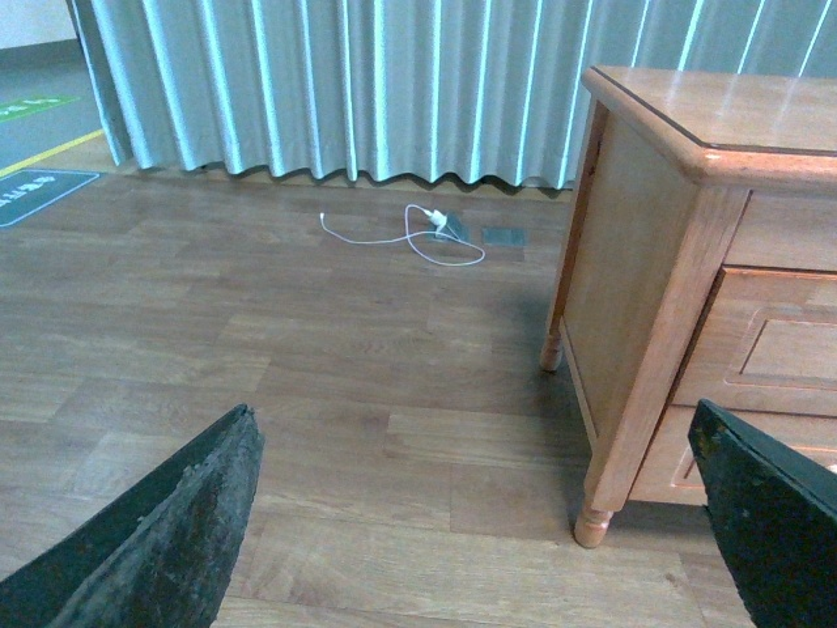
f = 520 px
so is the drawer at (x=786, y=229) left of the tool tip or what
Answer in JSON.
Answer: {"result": false}
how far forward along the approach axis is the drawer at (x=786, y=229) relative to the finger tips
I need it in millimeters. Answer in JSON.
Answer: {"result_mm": 309}
